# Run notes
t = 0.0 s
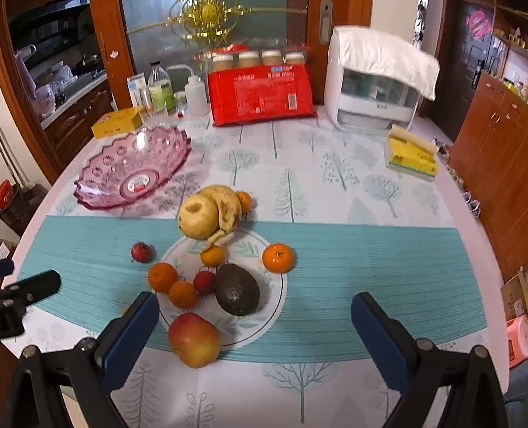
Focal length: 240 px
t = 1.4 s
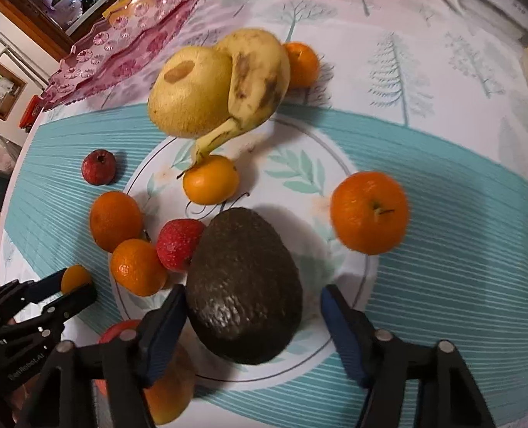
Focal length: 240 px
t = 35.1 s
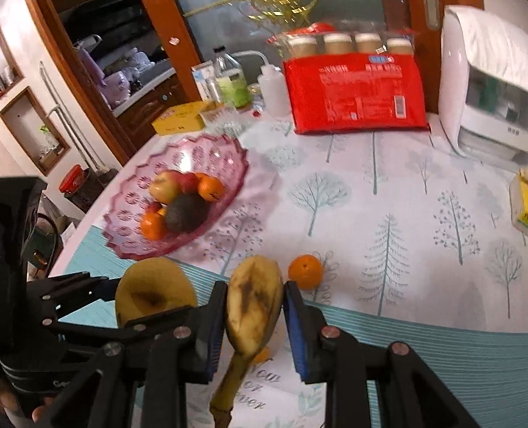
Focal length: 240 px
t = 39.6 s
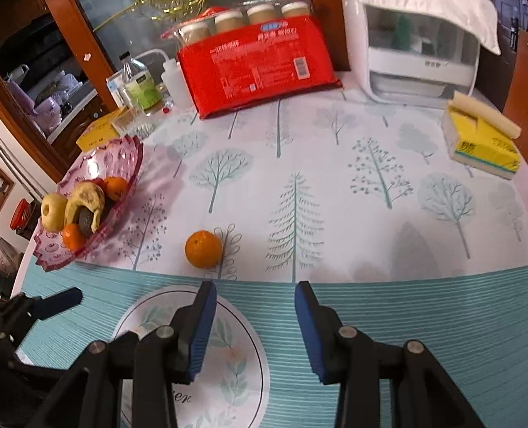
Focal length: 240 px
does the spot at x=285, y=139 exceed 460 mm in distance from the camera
No
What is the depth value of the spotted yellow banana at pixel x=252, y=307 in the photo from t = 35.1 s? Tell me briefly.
Roughly 98 mm.
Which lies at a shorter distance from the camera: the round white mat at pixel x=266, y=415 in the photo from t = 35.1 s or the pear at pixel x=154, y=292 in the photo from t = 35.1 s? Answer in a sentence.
The pear is in front.
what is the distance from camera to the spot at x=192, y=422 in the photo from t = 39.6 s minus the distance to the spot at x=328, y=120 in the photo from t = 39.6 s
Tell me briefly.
-210 mm, approximately.
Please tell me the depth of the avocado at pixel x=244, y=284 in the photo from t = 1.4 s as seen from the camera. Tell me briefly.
Depth: 93 mm.
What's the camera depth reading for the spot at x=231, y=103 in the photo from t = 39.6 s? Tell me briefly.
409 mm or so.
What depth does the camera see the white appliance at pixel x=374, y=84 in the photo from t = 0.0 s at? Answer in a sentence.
I'd estimate 491 mm.
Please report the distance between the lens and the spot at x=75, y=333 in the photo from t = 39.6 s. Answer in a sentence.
Its depth is about 229 mm.
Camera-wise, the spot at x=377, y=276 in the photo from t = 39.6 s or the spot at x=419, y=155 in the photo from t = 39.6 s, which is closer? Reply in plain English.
Closer: the spot at x=377, y=276 in the photo from t = 39.6 s
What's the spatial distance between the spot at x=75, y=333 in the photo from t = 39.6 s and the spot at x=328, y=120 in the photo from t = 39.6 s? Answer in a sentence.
I get 525 mm.
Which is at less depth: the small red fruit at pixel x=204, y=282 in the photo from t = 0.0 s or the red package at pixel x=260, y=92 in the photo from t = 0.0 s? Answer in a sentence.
The small red fruit is closer to the camera.
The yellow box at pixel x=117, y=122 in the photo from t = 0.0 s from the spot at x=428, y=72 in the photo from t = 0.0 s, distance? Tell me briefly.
Straight line: 913 mm.
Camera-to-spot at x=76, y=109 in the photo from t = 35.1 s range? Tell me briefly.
Depth: 976 mm.
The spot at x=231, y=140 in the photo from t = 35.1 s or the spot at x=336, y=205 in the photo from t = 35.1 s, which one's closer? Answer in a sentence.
The spot at x=336, y=205 in the photo from t = 35.1 s is in front.
